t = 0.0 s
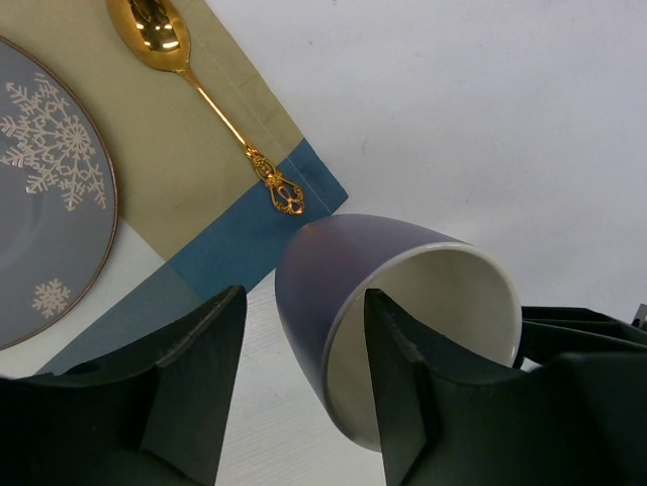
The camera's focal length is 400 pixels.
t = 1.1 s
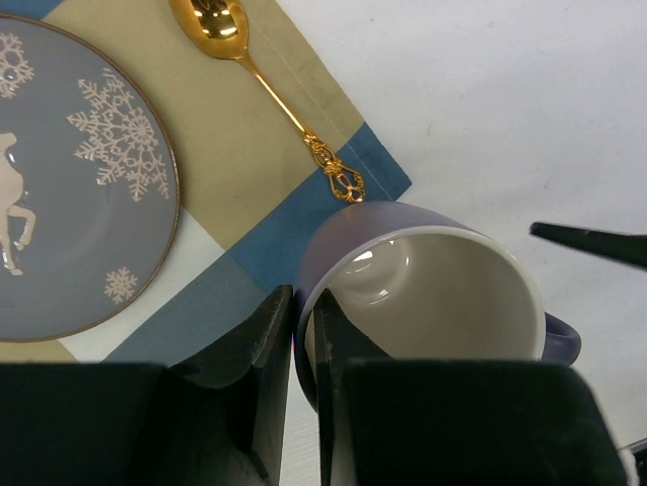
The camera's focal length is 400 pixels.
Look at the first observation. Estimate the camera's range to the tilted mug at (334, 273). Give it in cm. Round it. Maybe 14 cm.
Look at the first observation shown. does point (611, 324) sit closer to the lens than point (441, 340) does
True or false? false
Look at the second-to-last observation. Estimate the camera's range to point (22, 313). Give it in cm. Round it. Approximately 27 cm.
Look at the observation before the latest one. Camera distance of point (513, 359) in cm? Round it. Looks like 15 cm.
